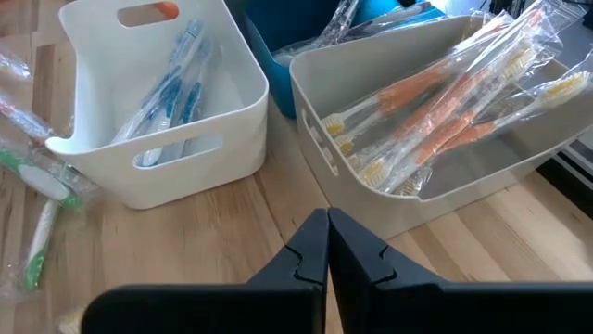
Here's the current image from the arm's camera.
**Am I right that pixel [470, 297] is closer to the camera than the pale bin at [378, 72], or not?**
yes

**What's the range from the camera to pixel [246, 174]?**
The camera is 24.9 cm from pixel [246, 174].

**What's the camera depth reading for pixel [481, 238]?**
Approximately 22.5 cm.

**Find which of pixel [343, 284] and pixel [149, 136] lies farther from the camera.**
Pixel [149, 136] lies farther out.

